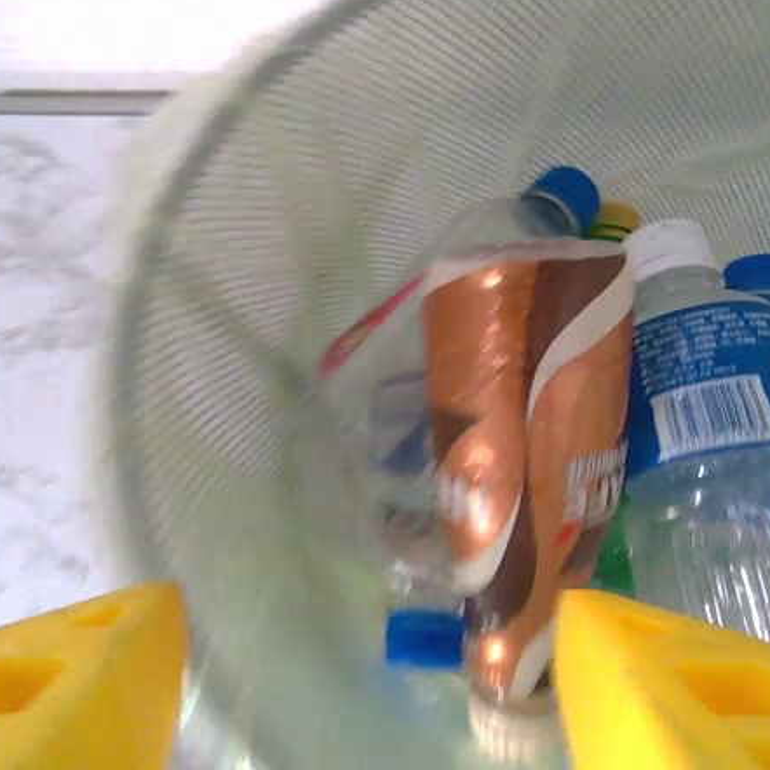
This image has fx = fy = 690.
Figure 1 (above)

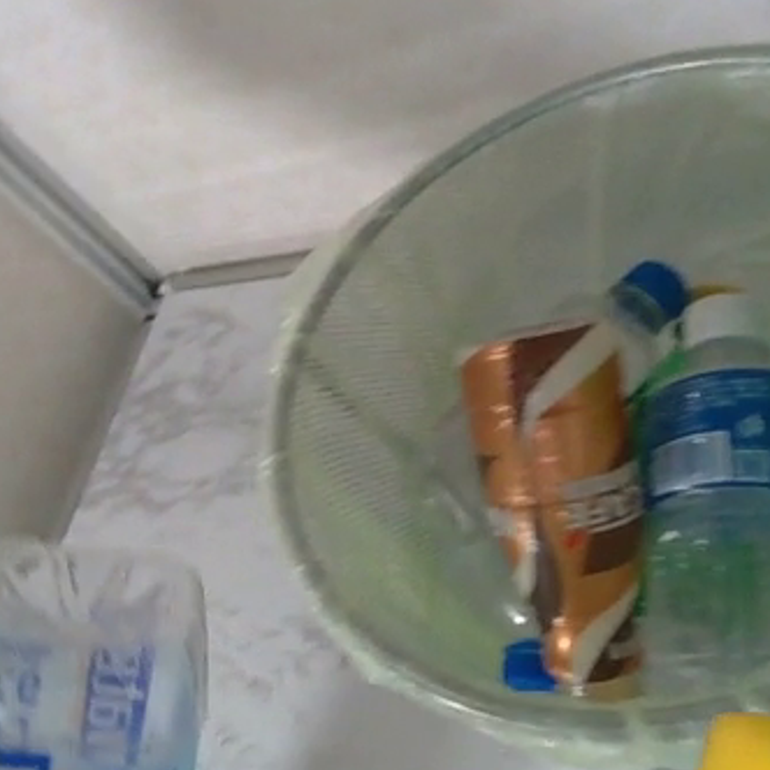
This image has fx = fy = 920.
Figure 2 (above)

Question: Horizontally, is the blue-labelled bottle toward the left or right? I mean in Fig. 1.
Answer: right

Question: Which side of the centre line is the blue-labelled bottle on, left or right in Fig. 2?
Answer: left

